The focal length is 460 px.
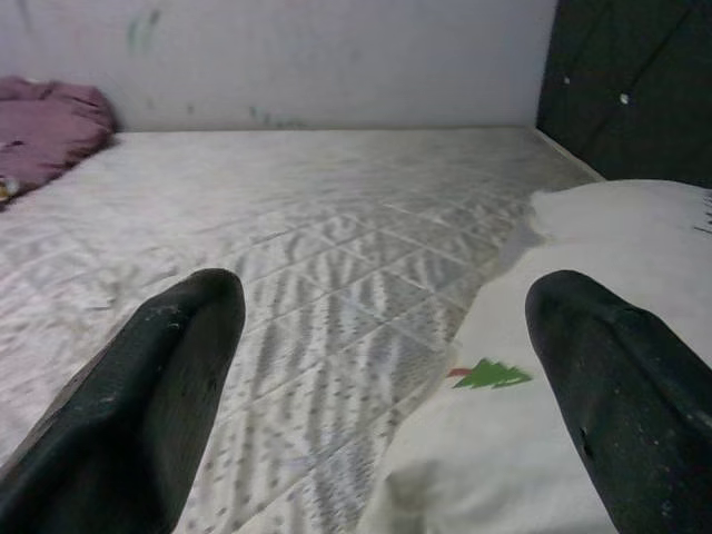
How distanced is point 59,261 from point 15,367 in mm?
242

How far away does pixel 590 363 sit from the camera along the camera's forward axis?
7.7cm

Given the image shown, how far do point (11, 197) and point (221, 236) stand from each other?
0.498 m

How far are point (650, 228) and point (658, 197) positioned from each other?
10.3 cm

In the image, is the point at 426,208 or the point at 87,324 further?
the point at 426,208

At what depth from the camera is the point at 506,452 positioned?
0.251 meters

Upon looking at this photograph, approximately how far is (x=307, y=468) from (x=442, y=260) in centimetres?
37.9

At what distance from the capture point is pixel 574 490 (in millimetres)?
230

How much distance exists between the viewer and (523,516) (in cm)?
23.4

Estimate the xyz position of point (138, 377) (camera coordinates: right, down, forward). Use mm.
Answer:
(-30, 15, 60)

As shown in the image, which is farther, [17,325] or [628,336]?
[17,325]

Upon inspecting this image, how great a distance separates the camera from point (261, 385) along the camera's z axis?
0.460 meters

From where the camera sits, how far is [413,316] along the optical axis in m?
0.556

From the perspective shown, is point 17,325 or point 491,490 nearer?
point 491,490

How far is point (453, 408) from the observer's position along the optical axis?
0.280m

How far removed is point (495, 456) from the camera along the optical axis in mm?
251

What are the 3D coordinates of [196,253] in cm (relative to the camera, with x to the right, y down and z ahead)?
(-25.1, -2.4, 69.6)

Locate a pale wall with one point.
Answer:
(334,55)
